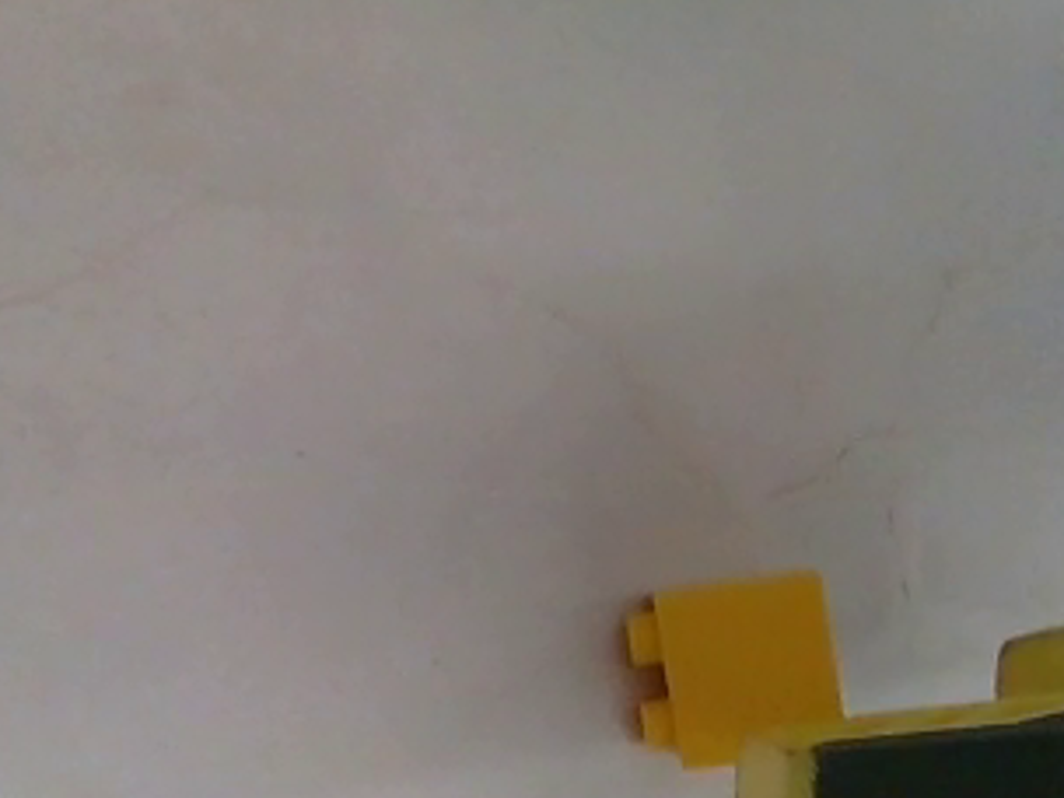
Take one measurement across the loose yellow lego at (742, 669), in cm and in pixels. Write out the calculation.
Actual size: about 3.3 cm
Endpoints: (655, 684), (834, 655)
Apparent size = sqrt((834 - 655)^2 + (684 - 655)^2) = 181 px
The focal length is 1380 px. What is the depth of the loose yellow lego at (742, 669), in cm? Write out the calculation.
Depth = focal length * actual size / apparent size = 1380 * 3.3 / 181 = 25.2 cm
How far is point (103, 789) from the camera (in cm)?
19.8
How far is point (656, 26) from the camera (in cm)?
27.3
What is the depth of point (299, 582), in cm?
21.8
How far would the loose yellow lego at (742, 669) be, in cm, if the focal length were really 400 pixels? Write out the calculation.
Depth = focal length * actual size / apparent size = 400 * 3.3 / 181 = 7.3 cm
